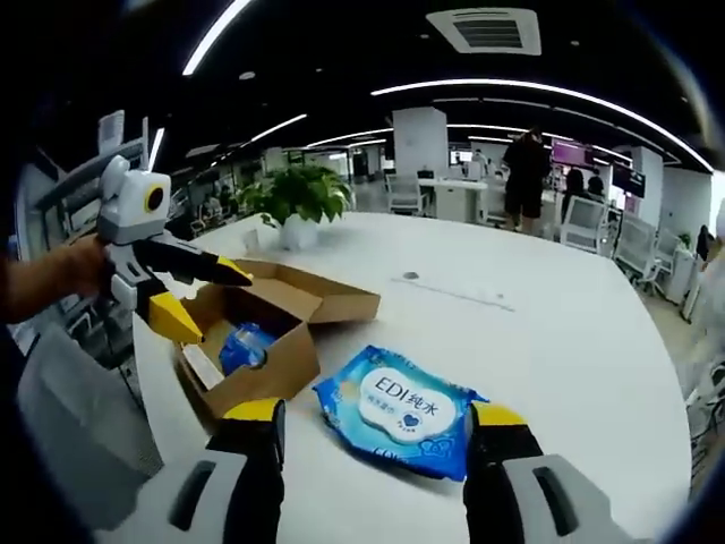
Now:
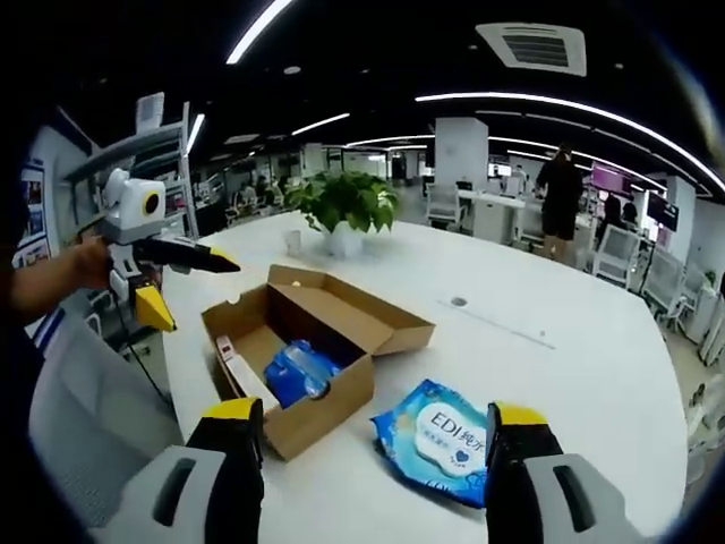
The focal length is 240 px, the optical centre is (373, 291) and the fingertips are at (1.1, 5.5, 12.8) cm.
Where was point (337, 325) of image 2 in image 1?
[284, 305]
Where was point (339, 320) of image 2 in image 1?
[284, 300]
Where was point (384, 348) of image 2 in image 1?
[320, 316]
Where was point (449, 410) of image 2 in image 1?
[394, 374]
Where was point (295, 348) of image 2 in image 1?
[243, 330]
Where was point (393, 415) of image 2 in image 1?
[334, 381]
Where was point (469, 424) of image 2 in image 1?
[417, 386]
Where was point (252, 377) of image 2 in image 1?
[205, 362]
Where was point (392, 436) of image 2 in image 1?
[335, 404]
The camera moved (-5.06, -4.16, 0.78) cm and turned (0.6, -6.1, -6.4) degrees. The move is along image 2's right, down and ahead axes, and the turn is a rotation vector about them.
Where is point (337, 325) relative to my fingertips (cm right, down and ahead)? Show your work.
Same point in image 1: (284, 305)
Lens distortion: too large to triangulate
Depth ≈ 33.5 cm
Right of the camera ≈ -5.2 cm
Down from the camera ≈ 4.9 cm
From the fingertips = (right, down, depth) − fingertips = (-5.2, 4.9, 33.5) − (1.1, 5.5, 12.8) = (-6.3, -0.6, 20.7) cm
Would the fingertips close on that exact spot? no
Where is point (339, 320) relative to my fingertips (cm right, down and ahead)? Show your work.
Same point in image 1: (284, 300)
Lens distortion: too large to triangulate
Depth ≈ 37.7 cm
Right of the camera = (x − centre x) × depth ÷ focal length = (339 − 373) × 37.7 ÷ 240 = -5.3 cm
Down from the camera = (y − centre y) × depth ÷ focal length = (320 − 291) × 37.7 ÷ 240 = 4.6 cm
From the fingertips = (right, down, depth) − fingertips = (-5.3, 4.6, 37.7) − (1.1, 5.5, 12.8) = (-6.4, -0.9, 24.9) cm
Would the fingertips close on that exact spot? no
